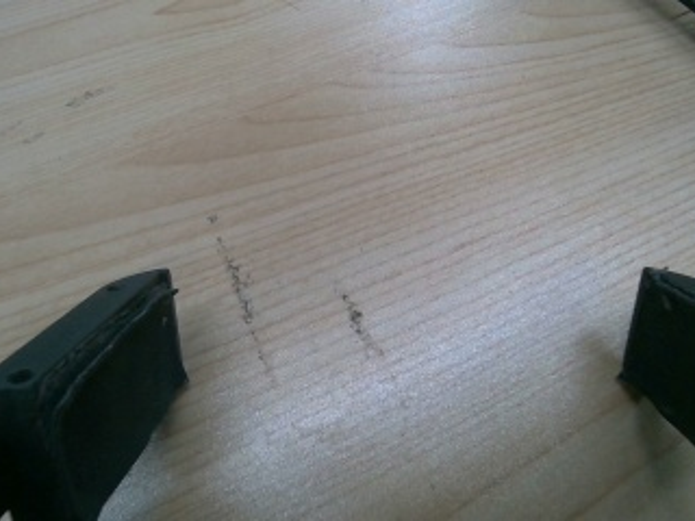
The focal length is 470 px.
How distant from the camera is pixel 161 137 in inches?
5.01

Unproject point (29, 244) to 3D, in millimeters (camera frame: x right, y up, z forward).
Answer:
(-77, 4, 114)

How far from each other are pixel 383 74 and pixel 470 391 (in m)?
0.091

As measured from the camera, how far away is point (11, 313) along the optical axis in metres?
0.105

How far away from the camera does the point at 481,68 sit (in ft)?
0.447

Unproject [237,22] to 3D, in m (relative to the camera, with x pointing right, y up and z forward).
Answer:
(-0.034, 0.075, 0.147)

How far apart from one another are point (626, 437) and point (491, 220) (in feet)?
0.175

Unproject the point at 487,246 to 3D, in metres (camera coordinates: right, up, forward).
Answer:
(0.033, 0.003, 0.110)

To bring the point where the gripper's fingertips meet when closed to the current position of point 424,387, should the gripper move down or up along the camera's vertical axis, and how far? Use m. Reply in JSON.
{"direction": "down", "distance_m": 0.018}

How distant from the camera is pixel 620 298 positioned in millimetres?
103

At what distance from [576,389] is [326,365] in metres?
0.051

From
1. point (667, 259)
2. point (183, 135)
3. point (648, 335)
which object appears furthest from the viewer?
point (183, 135)

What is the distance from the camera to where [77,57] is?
142 mm

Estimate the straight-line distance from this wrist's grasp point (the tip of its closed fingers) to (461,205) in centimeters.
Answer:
2.8

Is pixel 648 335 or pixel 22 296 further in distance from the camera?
pixel 22 296

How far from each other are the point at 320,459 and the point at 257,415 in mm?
15

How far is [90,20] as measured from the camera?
5.89 inches

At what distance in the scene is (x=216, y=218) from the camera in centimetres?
11.5

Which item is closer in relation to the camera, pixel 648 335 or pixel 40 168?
pixel 648 335

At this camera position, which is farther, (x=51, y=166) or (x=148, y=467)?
(x=51, y=166)

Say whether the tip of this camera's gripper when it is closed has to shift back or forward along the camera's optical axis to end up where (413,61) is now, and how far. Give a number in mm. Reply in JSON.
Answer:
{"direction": "forward", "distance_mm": 24}

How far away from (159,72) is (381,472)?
4.88 inches

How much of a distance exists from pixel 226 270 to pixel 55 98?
0.079 meters

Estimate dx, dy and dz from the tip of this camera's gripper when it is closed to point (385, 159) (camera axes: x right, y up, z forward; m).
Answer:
(0.000, 0.034, 0.009)

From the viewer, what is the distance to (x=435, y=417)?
0.093 metres

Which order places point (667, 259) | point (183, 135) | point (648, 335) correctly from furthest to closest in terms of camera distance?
point (183, 135) → point (667, 259) → point (648, 335)

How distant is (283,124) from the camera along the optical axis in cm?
12.8
